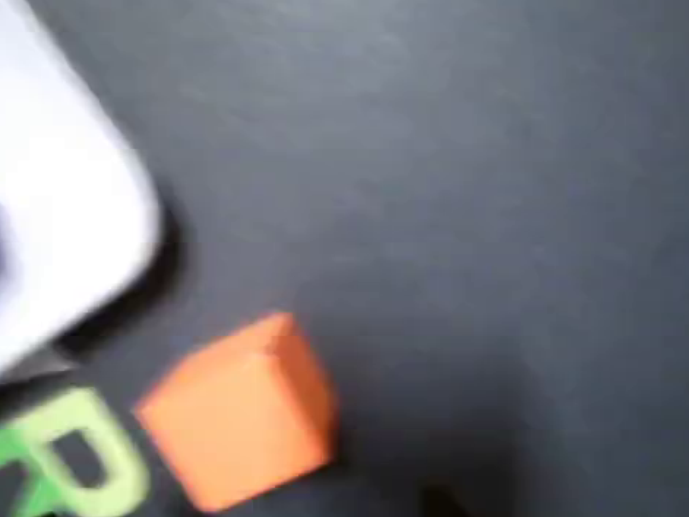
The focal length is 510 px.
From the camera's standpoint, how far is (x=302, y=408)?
0.302 feet

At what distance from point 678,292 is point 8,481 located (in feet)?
0.54

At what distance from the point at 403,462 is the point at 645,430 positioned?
57mm

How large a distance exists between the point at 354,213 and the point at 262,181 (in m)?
0.02

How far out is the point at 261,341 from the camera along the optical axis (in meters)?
0.10

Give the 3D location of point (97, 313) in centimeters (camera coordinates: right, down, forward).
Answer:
(-5.5, 1.2, 11.4)

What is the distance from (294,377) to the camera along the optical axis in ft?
0.31

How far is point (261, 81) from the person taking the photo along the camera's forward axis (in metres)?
0.10

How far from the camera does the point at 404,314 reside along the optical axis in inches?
4.39

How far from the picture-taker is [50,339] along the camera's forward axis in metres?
0.12

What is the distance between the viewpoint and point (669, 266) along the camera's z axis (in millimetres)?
106

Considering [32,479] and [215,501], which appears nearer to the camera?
[215,501]

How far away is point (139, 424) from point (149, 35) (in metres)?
0.09

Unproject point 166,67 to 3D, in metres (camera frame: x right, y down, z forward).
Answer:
(-0.034, -0.036, 0.101)

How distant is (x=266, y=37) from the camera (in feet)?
0.33

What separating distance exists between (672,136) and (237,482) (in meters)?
0.11

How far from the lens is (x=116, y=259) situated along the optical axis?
0.10 m

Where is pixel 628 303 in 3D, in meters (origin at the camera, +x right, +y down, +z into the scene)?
(0.062, 0.010, 0.109)

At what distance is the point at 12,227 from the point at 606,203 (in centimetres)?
12.2
